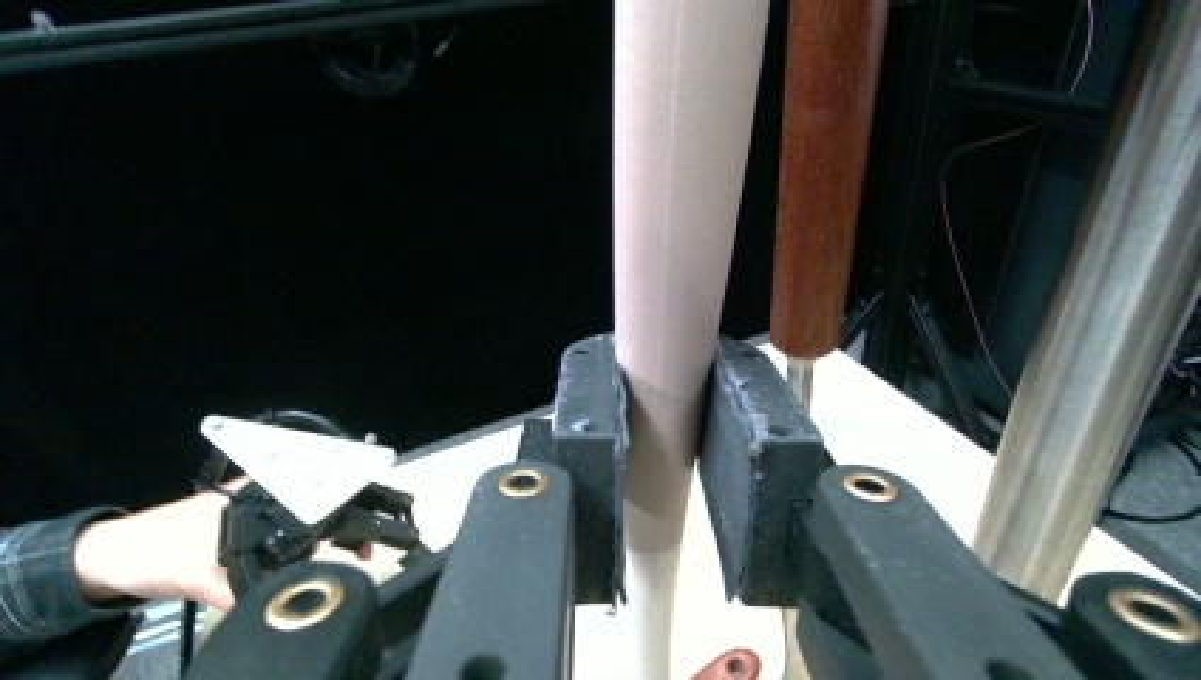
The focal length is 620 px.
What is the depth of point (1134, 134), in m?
0.09
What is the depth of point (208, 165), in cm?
94.3
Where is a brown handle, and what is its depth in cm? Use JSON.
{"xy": [814, 162], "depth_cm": 13.6}
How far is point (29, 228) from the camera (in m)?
0.90
